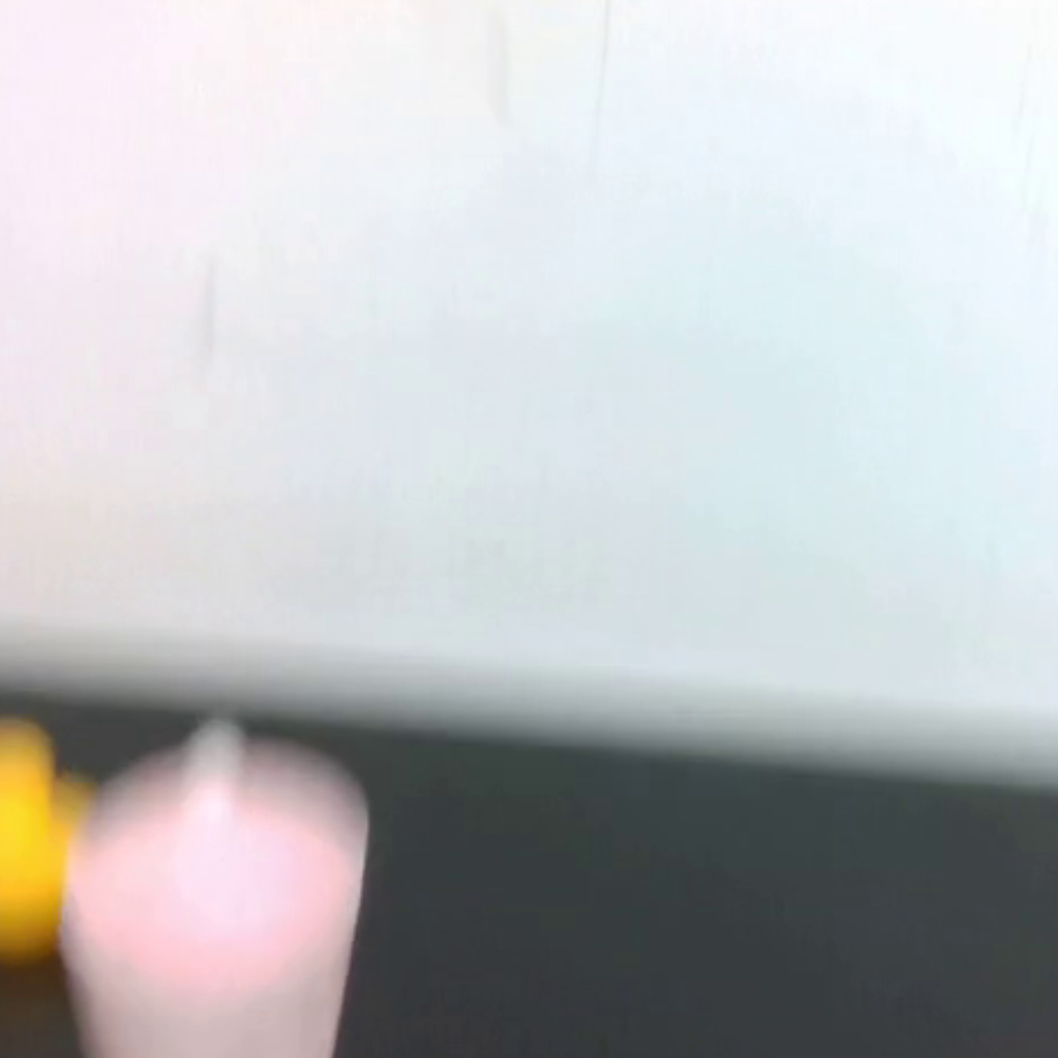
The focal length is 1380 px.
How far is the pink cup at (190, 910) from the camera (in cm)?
41.5
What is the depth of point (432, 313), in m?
0.642
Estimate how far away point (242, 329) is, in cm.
64.4
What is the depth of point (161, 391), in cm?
65.4
